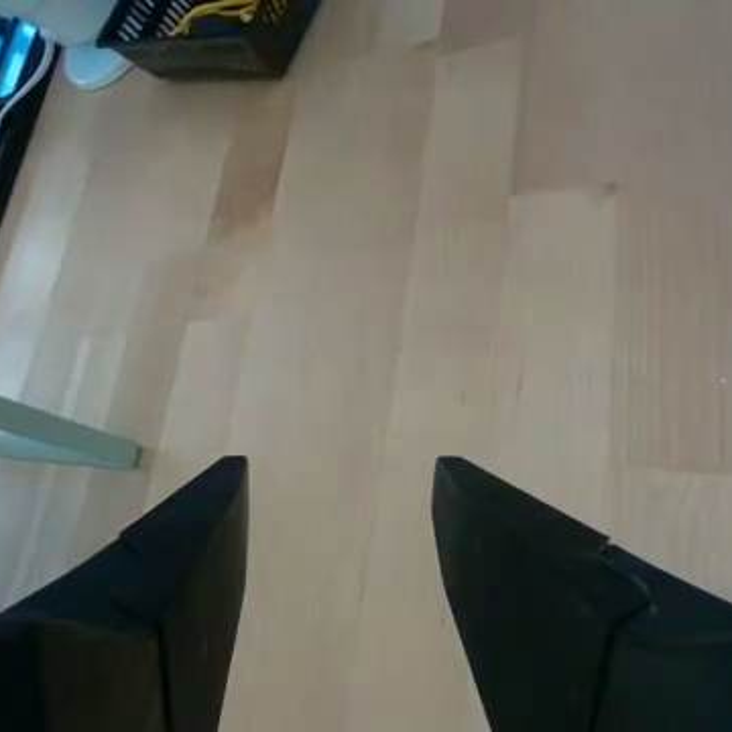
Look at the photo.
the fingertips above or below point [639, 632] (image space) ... above
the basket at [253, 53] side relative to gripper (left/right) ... left
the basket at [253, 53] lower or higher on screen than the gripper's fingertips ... higher
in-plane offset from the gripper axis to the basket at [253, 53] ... 28 mm to the left and 103 mm up
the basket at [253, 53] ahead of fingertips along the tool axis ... 360 mm
